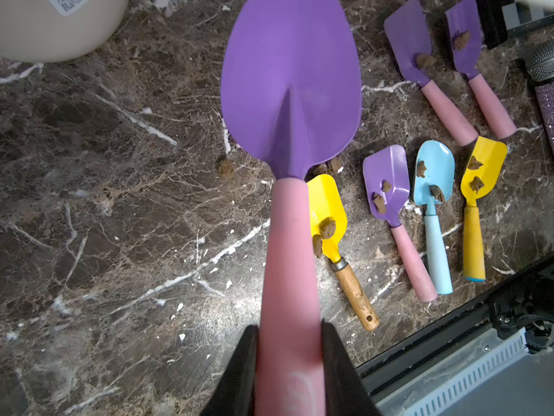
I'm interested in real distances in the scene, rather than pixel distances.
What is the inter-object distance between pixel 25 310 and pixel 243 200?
22.1cm

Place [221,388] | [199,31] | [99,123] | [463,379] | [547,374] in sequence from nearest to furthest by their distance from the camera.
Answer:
[221,388] < [99,123] < [199,31] < [463,379] < [547,374]

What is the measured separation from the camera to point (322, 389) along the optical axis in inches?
2.84

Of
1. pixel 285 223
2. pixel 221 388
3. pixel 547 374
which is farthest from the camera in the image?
pixel 547 374

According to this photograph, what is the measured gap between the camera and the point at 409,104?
0.329m

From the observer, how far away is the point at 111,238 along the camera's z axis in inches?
9.49

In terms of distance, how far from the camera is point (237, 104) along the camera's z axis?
11.3cm

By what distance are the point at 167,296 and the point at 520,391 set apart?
59.6 centimetres

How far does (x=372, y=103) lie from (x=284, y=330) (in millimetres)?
319

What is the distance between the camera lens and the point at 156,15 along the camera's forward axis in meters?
0.245

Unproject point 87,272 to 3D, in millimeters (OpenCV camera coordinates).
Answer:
(-185, 59, 237)

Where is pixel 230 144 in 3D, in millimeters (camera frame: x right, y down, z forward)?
(-53, -68, 267)

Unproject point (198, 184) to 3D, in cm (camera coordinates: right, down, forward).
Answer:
(-8.6, -2.4, 26.0)

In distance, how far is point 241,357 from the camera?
0.248 ft

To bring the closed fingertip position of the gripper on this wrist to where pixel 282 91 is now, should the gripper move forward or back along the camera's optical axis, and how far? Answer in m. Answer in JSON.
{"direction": "forward", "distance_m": 0.019}

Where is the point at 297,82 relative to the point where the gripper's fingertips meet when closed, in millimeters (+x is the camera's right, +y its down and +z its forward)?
(7, -107, 18)

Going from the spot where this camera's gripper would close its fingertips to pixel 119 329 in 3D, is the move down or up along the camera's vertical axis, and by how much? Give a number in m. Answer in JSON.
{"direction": "down", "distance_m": 0.067}

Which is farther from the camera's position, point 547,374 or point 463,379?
point 547,374

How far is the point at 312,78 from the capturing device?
11.4 centimetres

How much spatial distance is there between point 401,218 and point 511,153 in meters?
0.252

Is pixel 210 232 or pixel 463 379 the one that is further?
pixel 463 379

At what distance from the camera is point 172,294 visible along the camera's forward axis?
256 millimetres

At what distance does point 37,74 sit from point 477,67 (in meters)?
0.576

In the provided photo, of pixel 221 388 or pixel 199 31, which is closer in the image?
pixel 221 388

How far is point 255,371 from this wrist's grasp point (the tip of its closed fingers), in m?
0.022

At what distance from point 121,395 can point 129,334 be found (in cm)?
5.8

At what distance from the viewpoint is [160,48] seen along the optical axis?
246 millimetres
